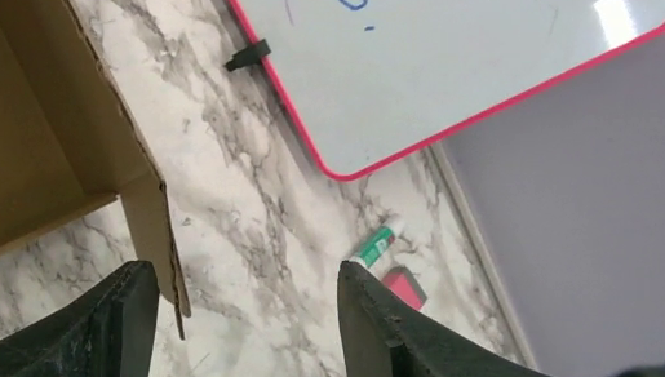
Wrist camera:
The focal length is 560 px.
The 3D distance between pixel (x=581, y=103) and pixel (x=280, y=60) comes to 27.2 centimetres.
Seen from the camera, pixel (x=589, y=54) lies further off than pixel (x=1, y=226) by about 10.0 centimetres.
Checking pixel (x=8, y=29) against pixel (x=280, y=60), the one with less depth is pixel (x=8, y=29).
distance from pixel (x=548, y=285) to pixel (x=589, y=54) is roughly 28.7 centimetres
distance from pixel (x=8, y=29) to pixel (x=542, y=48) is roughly 39.1 centimetres
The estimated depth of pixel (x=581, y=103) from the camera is 52.9 centimetres.
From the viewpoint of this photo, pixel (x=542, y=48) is 45.3 centimetres away.
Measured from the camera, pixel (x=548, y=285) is 64.4 centimetres away.
